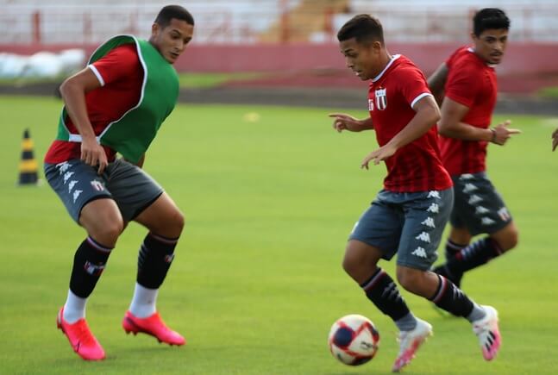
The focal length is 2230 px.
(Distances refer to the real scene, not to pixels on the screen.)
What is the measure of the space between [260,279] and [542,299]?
2918 millimetres

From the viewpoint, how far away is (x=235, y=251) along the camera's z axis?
22.7 metres

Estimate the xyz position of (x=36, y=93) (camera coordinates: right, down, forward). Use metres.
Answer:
(-8.59, -3.33, 78.94)

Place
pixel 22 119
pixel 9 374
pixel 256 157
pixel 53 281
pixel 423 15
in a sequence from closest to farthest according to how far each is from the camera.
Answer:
pixel 9 374 < pixel 53 281 < pixel 256 157 < pixel 22 119 < pixel 423 15

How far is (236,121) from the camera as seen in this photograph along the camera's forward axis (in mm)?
55437

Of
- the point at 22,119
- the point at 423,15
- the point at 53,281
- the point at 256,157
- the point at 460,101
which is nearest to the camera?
the point at 460,101

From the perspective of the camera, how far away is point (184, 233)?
81.7 feet

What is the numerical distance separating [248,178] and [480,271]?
13794 millimetres

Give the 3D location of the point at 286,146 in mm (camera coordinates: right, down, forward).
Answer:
(151, -808, 43469)

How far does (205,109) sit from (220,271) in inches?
1738

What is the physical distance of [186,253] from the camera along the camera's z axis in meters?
22.5

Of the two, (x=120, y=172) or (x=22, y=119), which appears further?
(x=22, y=119)

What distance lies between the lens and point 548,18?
7450cm

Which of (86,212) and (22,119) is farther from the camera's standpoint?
(22,119)

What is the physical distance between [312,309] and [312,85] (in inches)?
2268

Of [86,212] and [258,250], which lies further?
[258,250]

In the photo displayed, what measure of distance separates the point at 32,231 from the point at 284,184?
27.2 feet

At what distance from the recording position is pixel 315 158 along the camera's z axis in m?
39.5

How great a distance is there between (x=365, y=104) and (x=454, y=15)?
530 inches

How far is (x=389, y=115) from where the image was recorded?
1371cm

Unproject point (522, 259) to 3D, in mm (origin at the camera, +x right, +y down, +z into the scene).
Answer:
(2372, 698, 21719)

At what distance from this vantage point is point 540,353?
1454cm

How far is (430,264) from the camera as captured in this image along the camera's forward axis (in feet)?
44.7
